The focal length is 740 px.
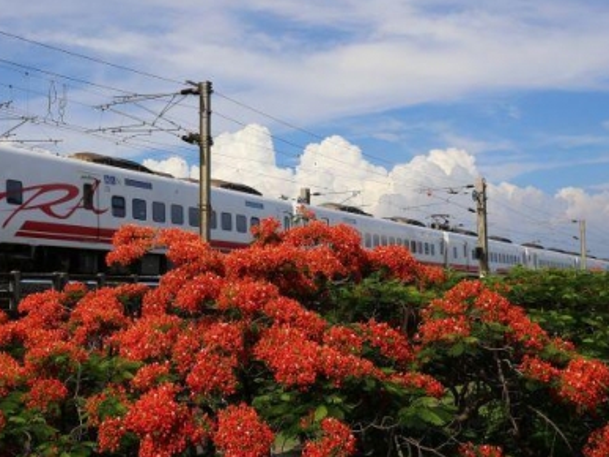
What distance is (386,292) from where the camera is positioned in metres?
8.63

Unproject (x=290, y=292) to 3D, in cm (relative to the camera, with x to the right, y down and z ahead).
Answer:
(-16, 71, 821)

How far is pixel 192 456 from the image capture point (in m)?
7.25

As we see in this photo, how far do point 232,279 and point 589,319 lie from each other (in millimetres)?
6114

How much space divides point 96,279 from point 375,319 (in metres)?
11.6

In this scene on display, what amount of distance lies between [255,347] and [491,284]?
567 centimetres

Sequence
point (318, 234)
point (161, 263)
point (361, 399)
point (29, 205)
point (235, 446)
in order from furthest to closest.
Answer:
point (161, 263) → point (29, 205) → point (318, 234) → point (361, 399) → point (235, 446)

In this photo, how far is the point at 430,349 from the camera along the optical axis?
7375 mm

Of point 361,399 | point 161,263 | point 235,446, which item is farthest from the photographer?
point 161,263

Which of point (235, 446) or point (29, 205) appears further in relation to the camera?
point (29, 205)

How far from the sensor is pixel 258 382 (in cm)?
740

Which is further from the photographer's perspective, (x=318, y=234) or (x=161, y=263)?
(x=161, y=263)

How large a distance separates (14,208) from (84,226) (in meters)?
2.43

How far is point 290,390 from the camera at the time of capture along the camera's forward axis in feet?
21.7

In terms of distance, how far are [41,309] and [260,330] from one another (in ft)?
10.7

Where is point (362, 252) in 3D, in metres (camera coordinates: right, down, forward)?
(0.70, 0.29, 9.05)

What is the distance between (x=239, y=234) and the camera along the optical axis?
2729cm

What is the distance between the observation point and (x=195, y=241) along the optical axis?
8718 mm

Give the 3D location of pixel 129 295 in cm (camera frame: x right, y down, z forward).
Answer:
(-214, 82, 892)

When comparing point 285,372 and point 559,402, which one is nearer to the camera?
point 285,372

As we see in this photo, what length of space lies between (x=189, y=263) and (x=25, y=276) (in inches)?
410

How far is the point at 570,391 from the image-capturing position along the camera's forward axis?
6.72m

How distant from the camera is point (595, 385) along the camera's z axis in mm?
6706
